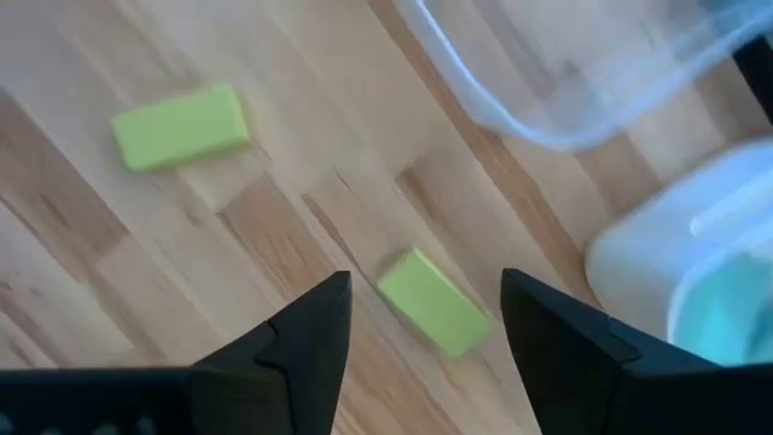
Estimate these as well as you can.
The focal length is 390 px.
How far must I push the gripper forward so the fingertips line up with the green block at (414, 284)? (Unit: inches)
3.5 in
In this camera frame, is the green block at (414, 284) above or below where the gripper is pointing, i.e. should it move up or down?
down
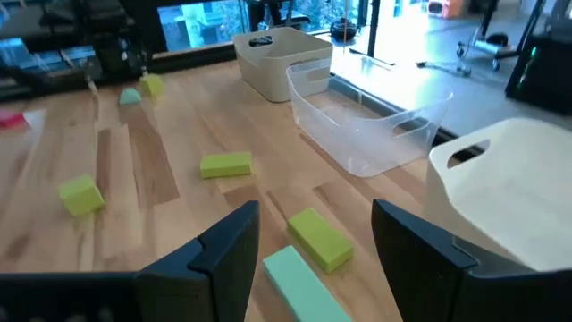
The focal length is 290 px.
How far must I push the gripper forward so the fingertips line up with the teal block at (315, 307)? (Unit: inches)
2.4 in
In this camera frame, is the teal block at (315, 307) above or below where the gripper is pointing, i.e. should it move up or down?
down
